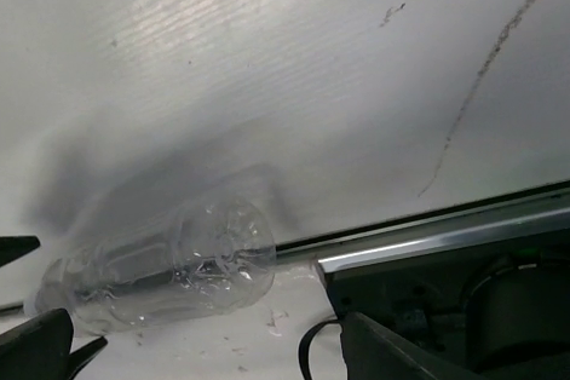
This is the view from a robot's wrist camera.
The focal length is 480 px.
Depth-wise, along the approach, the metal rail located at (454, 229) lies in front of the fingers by 7.8 centimetres.
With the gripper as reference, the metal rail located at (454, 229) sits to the right.
